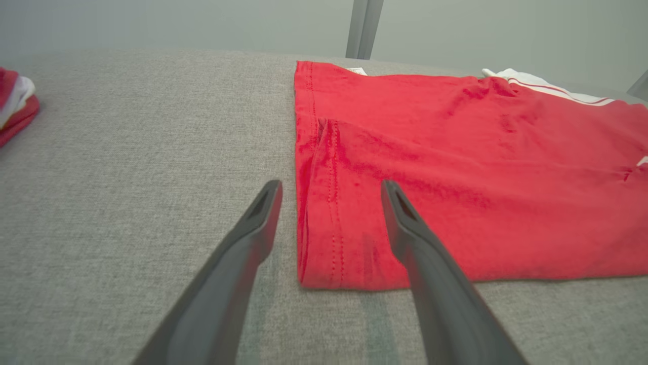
How much depth separates the spot at pixel (369,105) from the spot at pixel (154,50)? No need to be exact. Answer: Roughly 5 cm.
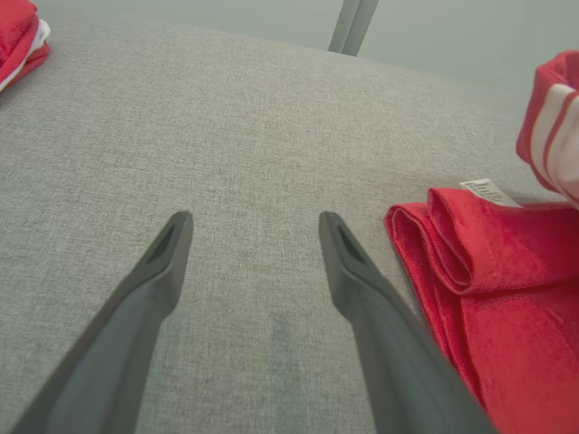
How much depth separates the spot at pixel (35,264) from the spot at pixel (152,118)? No need to be exact. Answer: Roughly 8 cm.
